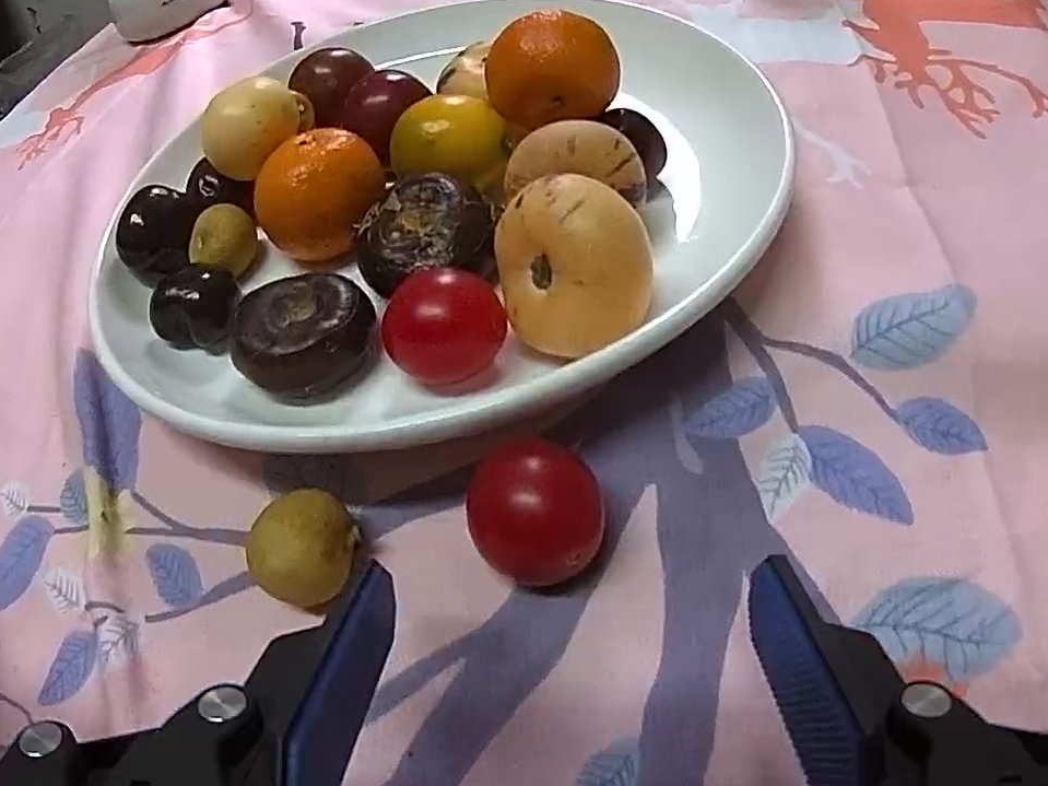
<question>If the picture were reflected across its vertical centre line, is the red tomato at (532, 505) then to the right or left of the yellow-green fruit at (302, 544)?</question>
<answer>Left.</answer>
<question>Which should a helper touch first if told to work through the objects from right to left in this photo, the yellow-green fruit at (302, 544) or the red tomato at (532, 505)?</question>
<answer>The red tomato.</answer>
<question>Would a small pan to the right move the white oval plate at (721, 204) closer to the edge of the picture?</question>
<answer>No.</answer>
<question>Splitting the image down the middle and listing items per half, on which half's list, right or left, does the white oval plate at (721, 204) not appear?</question>
<answer>Left.</answer>
